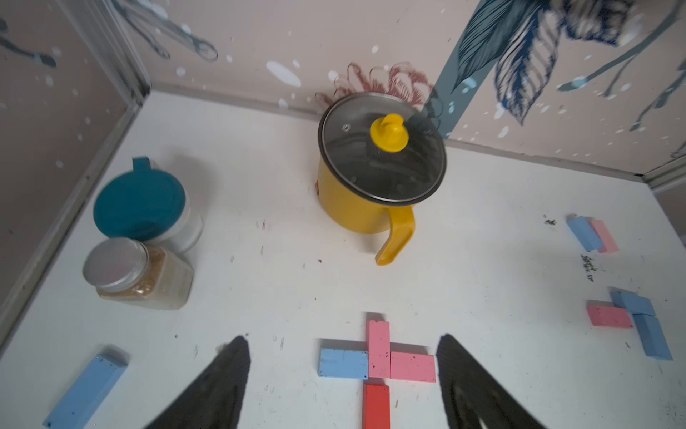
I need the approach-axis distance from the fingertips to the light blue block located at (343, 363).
12.0 centimeters

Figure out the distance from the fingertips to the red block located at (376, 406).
25.1 centimeters

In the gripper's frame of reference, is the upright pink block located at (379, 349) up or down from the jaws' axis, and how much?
down: 19.9 centimeters

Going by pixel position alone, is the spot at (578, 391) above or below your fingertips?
below

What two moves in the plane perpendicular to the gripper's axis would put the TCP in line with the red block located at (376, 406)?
right: 4.1 centimeters and down: 23.0 centimeters

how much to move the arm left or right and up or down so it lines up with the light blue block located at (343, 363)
right: 0.3 centimeters and down: 20.0 centimeters

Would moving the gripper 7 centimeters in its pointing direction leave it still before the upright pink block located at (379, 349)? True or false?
true

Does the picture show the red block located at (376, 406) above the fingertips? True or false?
false

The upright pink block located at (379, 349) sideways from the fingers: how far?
right: 4.8 centimeters

